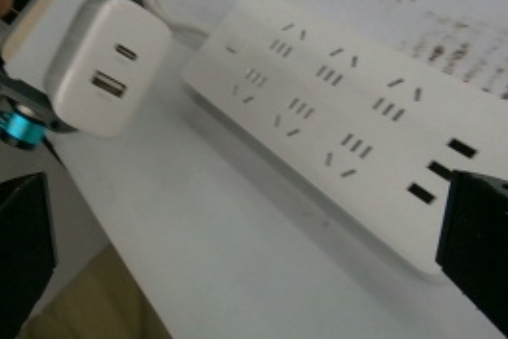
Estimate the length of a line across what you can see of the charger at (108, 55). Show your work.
True size ≈ 4.6 cm
Opposite edges: (73, 127), (135, 4)
Apparent size = sqrt((135 - 73)^2 + (127 - 4)^2) = 138 px
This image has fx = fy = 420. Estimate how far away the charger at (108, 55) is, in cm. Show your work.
Depth = focal length * true size / apparent size = 420 * 4.6 / 138 = 14.0 cm
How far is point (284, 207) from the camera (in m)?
0.261
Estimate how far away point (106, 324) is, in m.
0.465
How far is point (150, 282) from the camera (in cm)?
29.4
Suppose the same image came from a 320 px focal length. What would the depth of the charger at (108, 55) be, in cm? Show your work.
Depth = focal length * true size / apparent size = 320 * 4.6 / 138 = 10.7 cm
